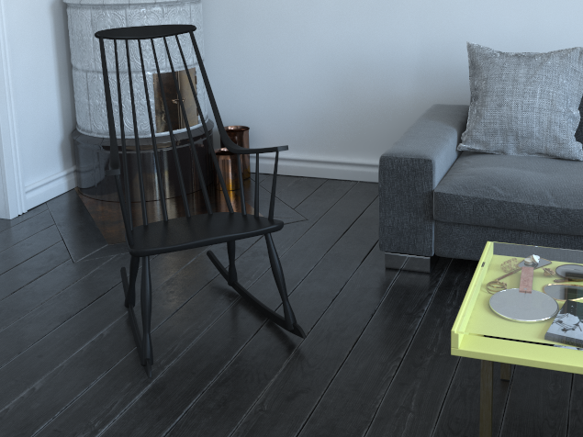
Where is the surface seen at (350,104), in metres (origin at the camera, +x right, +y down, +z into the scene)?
(0.32, -0.62, 4.36)

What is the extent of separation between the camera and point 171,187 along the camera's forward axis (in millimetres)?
4279

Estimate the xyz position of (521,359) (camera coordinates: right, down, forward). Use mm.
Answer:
(538, 325, 1927)

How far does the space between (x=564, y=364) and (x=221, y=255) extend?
6.21 feet

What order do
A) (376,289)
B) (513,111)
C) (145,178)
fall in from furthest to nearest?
(145,178) > (513,111) > (376,289)

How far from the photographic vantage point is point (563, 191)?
3028 millimetres

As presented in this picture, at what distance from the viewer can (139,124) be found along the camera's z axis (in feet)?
13.6

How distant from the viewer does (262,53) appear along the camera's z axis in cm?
445

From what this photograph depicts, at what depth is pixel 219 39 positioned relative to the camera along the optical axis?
14.8 ft

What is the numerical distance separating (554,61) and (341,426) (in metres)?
1.92

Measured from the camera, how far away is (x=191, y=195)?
14.2 feet

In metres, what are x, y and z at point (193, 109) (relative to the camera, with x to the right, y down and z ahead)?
(-0.52, -0.58, 4.29)

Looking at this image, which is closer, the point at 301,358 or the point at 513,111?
the point at 301,358

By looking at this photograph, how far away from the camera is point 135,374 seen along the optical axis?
2.64 metres

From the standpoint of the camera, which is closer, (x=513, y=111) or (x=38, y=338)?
(x=38, y=338)

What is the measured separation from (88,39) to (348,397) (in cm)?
244

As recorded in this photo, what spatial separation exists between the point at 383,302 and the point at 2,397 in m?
1.32

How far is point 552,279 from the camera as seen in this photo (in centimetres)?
1172

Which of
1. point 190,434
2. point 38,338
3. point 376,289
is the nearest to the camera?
point 190,434

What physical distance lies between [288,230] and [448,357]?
131 centimetres

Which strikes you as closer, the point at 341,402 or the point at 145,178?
the point at 341,402

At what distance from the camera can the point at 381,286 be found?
3.17 metres

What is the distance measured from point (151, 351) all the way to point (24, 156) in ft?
6.33
